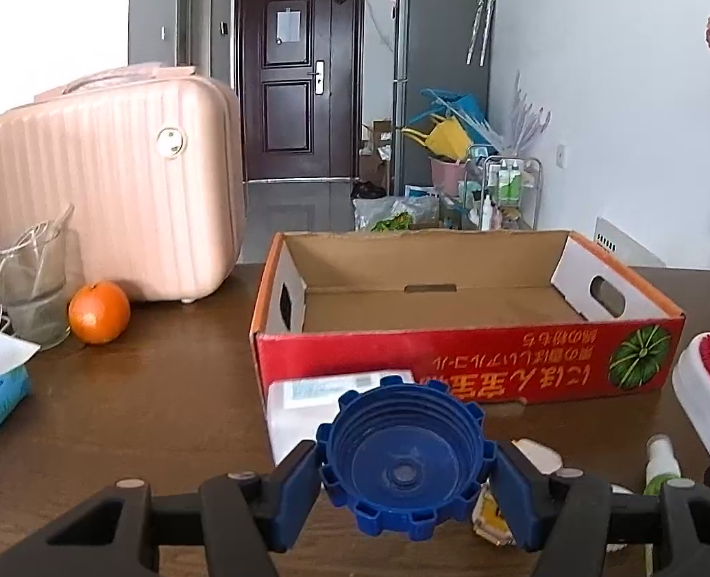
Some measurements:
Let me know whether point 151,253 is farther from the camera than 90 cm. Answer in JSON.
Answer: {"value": false}
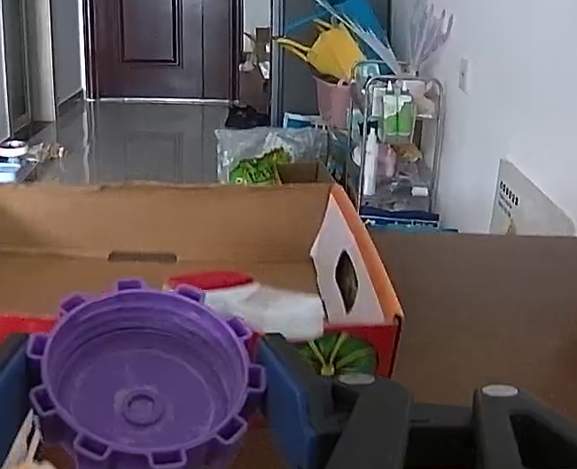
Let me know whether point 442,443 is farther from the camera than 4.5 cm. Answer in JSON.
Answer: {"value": true}
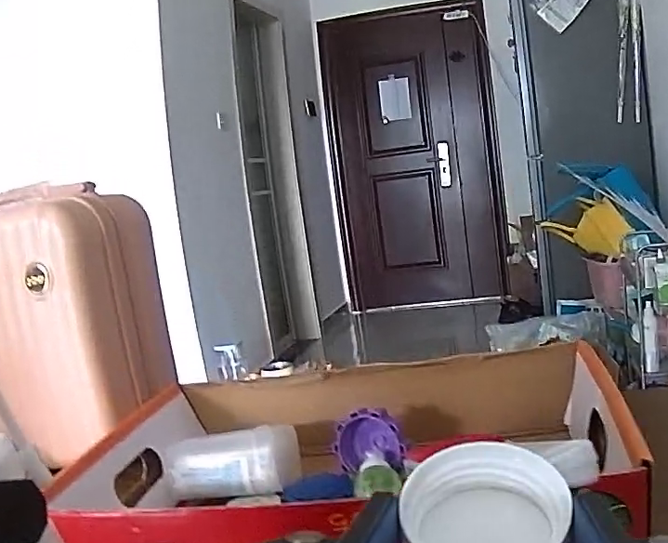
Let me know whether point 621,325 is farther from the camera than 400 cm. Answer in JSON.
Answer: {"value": false}
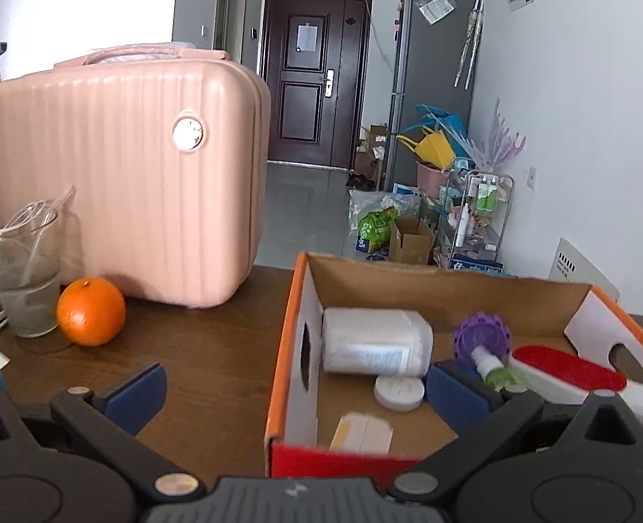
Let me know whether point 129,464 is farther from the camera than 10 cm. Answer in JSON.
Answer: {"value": false}
